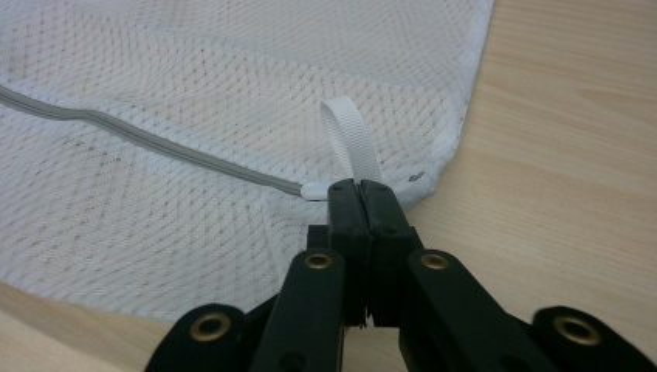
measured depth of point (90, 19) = 23.3 centimeters
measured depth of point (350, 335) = 12.9 centimeters
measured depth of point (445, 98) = 19.4 centimeters
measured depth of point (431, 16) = 23.4 centimeters
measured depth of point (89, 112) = 18.6 centimeters
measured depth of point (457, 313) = 5.6 centimeters
